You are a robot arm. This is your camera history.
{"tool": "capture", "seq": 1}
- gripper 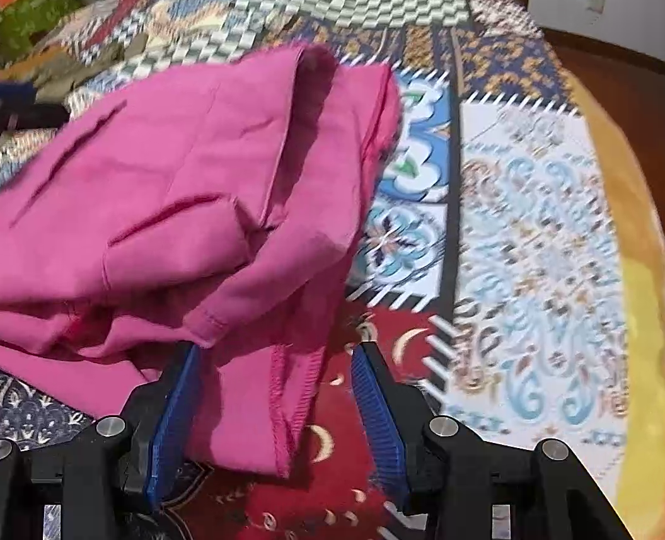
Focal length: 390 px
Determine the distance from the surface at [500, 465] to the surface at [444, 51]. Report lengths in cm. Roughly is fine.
33
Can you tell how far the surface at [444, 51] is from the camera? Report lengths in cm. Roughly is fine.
30
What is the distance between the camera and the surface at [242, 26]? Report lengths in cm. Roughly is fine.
32
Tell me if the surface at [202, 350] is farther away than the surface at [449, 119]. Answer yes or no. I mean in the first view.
No.
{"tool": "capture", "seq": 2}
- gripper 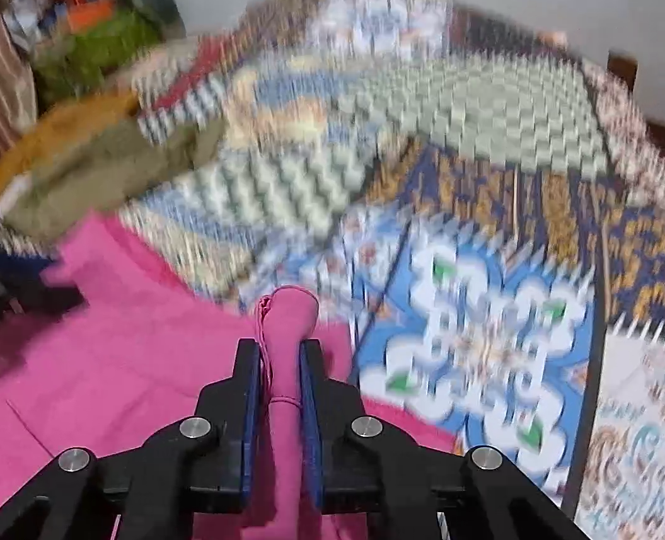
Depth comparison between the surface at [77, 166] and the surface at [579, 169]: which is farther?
surface at [77, 166]
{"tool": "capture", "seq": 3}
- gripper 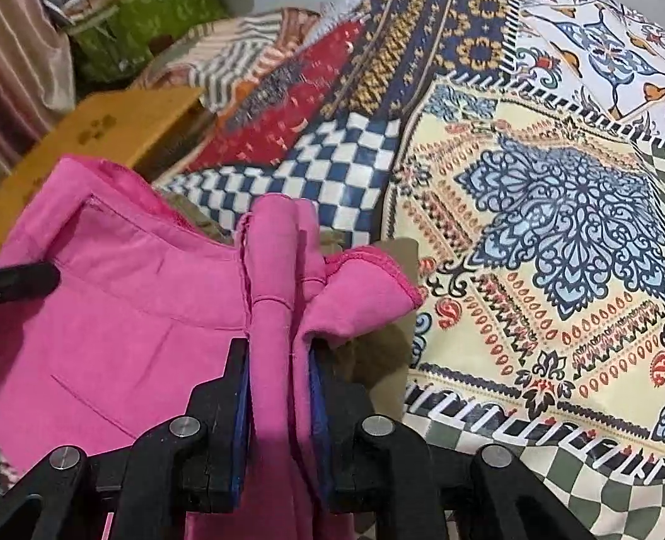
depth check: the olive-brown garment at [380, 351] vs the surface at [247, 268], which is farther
olive-brown garment at [380, 351]
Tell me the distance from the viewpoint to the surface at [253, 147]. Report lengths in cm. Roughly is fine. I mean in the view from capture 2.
35
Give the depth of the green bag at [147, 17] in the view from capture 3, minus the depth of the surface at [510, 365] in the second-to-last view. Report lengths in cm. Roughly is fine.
75
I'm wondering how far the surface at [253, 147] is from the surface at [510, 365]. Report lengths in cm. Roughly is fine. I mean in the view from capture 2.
28
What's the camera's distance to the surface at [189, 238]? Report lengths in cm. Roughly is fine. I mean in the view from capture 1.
11
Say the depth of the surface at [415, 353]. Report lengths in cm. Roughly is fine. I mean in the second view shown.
20
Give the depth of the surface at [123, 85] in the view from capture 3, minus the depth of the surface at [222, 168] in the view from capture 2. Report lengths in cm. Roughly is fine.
89
